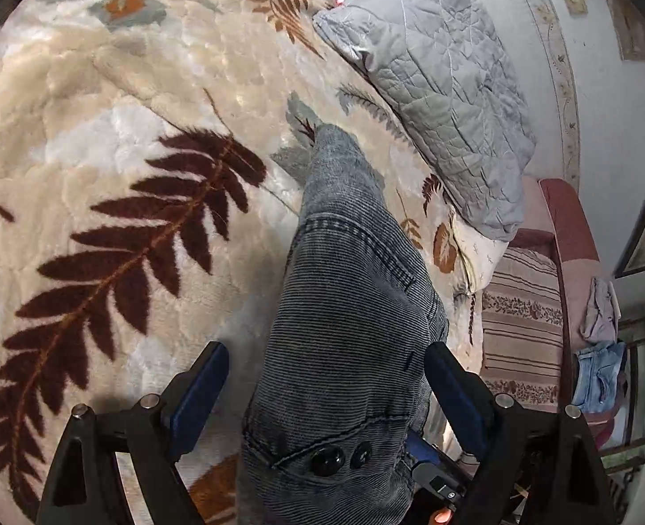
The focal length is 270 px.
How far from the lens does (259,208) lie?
0.142 meters

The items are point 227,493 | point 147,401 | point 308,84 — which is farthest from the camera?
point 308,84

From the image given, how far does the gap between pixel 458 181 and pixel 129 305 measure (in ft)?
1.775

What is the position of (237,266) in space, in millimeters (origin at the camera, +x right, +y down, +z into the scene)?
(-40, 2, 126)

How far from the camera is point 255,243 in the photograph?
13.7 cm

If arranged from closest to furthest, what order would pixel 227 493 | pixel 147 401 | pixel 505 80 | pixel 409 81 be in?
pixel 147 401
pixel 227 493
pixel 409 81
pixel 505 80

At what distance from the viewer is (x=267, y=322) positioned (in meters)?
0.134

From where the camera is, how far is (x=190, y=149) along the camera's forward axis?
0.111m

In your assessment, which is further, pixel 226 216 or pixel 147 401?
pixel 226 216

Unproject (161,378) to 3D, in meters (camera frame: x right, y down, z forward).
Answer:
(-0.062, 0.044, 0.085)

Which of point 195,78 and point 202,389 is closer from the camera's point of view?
point 202,389

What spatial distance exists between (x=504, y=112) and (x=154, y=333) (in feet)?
2.101

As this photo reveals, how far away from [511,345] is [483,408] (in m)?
0.759

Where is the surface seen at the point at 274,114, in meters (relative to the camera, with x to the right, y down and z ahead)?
(-0.033, -0.102, 0.166)

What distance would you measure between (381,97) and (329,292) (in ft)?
1.285

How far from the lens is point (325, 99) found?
229 millimetres

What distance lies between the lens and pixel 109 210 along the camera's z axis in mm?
79

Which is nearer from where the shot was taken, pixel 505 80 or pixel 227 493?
pixel 227 493

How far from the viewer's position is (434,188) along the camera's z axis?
0.482 meters

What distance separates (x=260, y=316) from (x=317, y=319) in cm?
4.5

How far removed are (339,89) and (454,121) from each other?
0.219m

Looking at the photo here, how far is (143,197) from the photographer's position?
0.298 feet

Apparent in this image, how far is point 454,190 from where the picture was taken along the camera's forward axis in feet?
1.637
